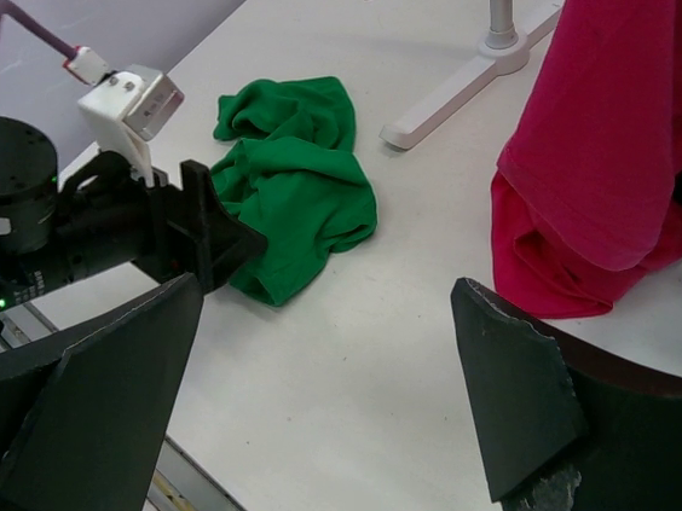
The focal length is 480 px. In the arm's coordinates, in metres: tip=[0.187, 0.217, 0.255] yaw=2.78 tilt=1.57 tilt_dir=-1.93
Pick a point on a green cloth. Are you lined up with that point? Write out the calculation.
Green cloth: pixel (292, 180)
Spot straight below the gripper: (443, 469)
Error right in the picture ~ -0.096 m
Error up in the picture ~ 0.235 m
Picture right, in the arm's axes = (cos(yaw), sin(yaw)) = (cos(2.78), sin(2.78)) = (-0.935, 0.354)
Picture up, in the arm's axes = (-sin(yaw), cos(yaw)) = (-0.354, -0.935)
Move = error right * picture right + error up * picture up = -0.096 * (-0.935, 0.354) + 0.235 * (-0.354, -0.935) = (0.007, -0.254) m
Target = tip + move = (0.187, 0.217) + (0.007, -0.254) = (0.194, -0.037) m
Length of the move = sqrt(0.007**2 + (-0.254)**2) = 0.254 m
Lined up (within 0.02 m)? 0.254 >= 0.02, so no
